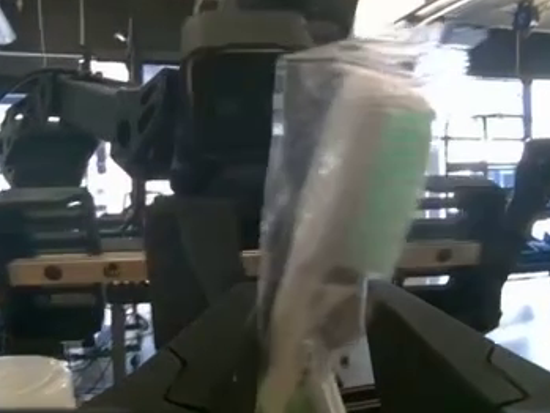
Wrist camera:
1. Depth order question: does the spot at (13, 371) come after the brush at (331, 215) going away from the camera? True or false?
True
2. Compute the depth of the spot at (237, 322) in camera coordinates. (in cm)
8.3 cm
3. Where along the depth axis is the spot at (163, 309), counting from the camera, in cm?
17.0 cm
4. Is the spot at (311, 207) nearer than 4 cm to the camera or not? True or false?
False
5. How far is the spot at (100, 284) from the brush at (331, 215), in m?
0.145 m
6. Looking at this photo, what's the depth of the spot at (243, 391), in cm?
7.7 cm
